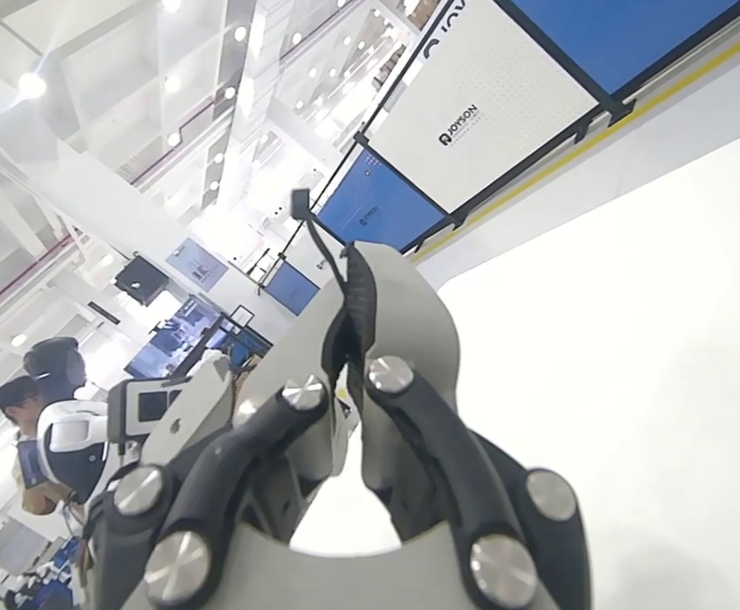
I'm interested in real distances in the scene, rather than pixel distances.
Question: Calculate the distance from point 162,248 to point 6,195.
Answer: It's about 243.7 cm.

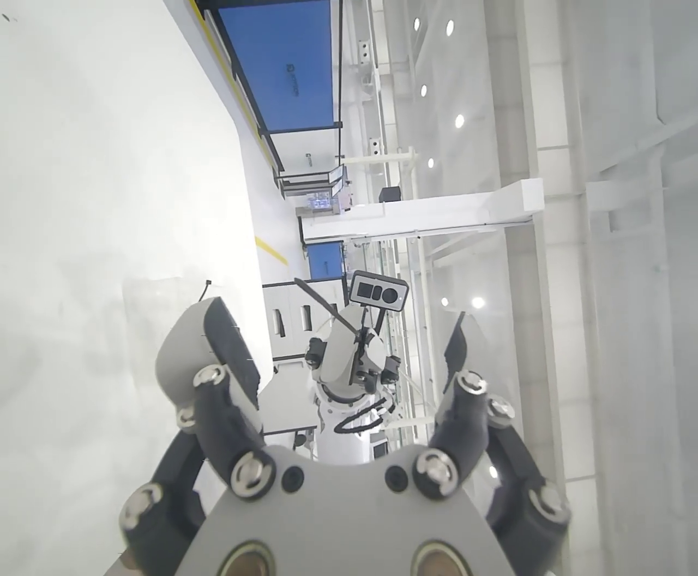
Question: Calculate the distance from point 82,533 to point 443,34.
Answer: It's about 557.2 cm.

